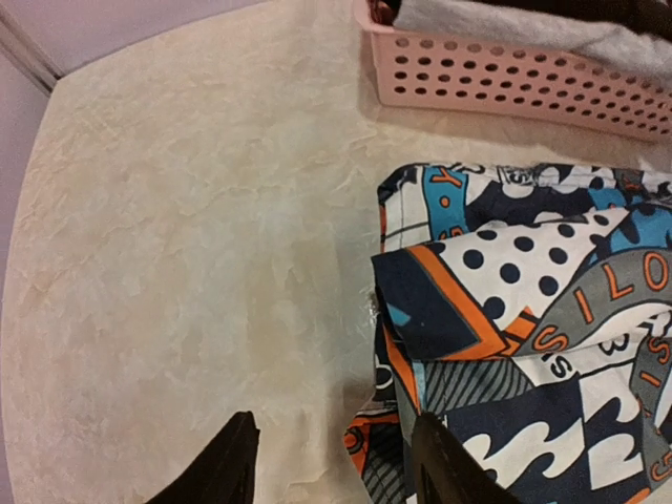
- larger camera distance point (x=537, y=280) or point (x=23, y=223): point (x=23, y=223)
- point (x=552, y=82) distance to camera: 0.193 m
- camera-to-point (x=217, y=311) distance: 0.226 m
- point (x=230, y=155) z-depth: 0.263 m
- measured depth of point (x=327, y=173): 0.247 m
